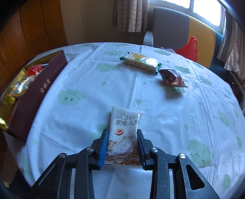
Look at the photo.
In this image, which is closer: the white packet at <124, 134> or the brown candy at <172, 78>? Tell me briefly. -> Should be the white packet.
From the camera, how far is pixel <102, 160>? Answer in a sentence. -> I'd say 75 millimeters.
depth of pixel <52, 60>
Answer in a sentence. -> It's roughly 172 millimeters from the lens.
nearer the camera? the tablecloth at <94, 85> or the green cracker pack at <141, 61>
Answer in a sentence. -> The tablecloth sits closer.
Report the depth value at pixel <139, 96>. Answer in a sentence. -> The camera is 176 millimeters from pixel <139, 96>.
